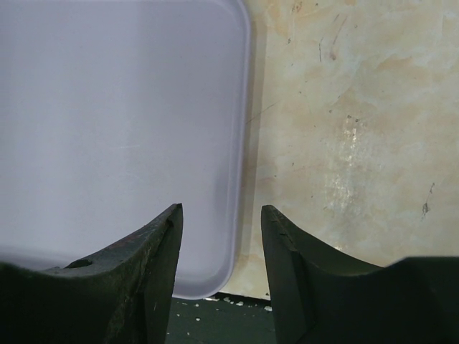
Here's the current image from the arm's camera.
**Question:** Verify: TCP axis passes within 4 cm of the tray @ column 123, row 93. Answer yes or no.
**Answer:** No

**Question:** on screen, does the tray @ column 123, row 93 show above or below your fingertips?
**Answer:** Above

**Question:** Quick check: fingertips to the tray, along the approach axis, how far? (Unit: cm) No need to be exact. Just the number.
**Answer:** 10

